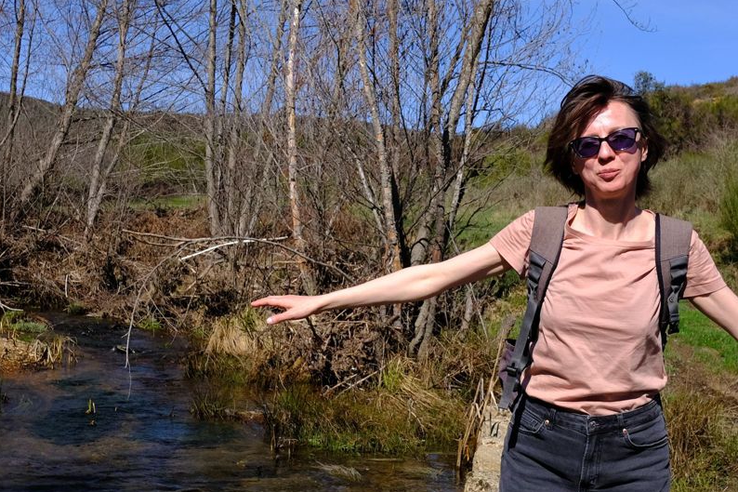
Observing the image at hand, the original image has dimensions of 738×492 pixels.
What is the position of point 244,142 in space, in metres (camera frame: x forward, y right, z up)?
(19.01, -2.26, 1.87)

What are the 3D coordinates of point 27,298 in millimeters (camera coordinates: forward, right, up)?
(18742, -6146, -942)

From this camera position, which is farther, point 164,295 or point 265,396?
point 164,295

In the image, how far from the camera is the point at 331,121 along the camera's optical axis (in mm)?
11855

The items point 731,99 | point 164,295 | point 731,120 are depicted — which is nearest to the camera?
point 164,295

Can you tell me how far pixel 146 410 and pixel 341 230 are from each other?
12.3 feet

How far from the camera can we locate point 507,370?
2.93 m

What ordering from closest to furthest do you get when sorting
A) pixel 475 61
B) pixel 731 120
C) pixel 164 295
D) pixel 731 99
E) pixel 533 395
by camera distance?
pixel 533 395, pixel 475 61, pixel 164 295, pixel 731 120, pixel 731 99

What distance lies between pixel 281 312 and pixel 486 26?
827 cm

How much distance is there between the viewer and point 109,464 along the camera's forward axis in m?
8.33

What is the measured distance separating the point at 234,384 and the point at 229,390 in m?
0.33

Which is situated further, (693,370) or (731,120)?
(731,120)

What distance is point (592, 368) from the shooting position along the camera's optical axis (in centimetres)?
276

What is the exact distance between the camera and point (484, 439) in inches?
286

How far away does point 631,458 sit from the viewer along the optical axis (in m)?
2.77

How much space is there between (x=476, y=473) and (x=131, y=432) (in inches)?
171

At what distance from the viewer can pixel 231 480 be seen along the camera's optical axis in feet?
26.1

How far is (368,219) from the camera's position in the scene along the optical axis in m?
12.6

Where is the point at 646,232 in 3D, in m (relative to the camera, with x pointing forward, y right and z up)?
(2.89, 0.77, 0.04)

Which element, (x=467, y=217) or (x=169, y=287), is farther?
(x=169, y=287)

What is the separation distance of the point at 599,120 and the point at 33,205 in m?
19.7

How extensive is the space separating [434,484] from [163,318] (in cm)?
833

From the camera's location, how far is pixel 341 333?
10.8 meters
